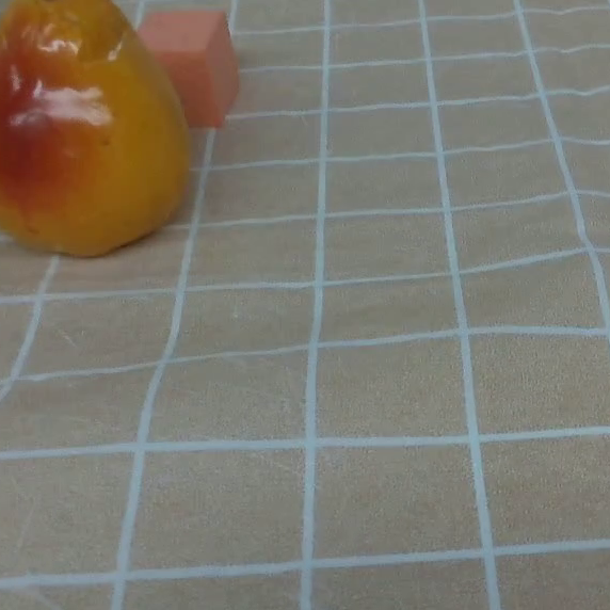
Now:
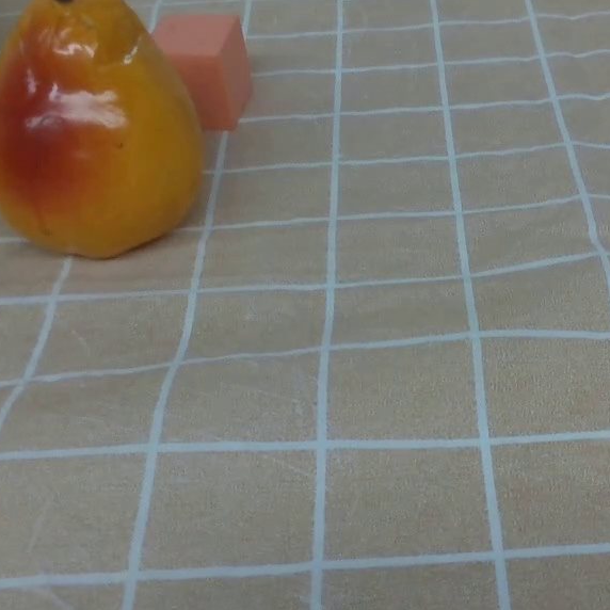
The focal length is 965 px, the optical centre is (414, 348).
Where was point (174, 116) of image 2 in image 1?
[160, 113]
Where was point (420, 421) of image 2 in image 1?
[409, 419]
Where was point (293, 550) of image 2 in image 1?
[282, 549]
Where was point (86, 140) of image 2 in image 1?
[71, 137]
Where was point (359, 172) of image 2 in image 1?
[348, 168]
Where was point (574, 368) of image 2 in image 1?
[563, 364]
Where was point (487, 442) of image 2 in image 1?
[476, 439]
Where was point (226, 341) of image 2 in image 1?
[214, 339]
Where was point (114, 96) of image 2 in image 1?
[99, 93]
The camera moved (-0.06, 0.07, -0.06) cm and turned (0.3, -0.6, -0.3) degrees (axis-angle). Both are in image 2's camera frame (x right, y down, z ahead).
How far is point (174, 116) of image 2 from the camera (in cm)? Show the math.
Match in image 1: (160, 113)
Lens distortion: small
Without the rotation = (160, 113) rotated by (-0.3, 0.6, 0.3) degrees = (172, 118)
Disparity in x = 172 - 174 = -2 px, too small to triangulate
Depth by eye ~ 33.9 cm
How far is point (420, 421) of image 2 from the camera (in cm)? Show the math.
Match in image 1: (409, 419)
Lens distortion: small
Without the rotation = (409, 419) rotated by (-0.3, 0.6, 0.3) degrees = (419, 424)
Disparity in y = 424 - 421 = 3 px, too small to triangulate
Depth by eye ~ 29.0 cm
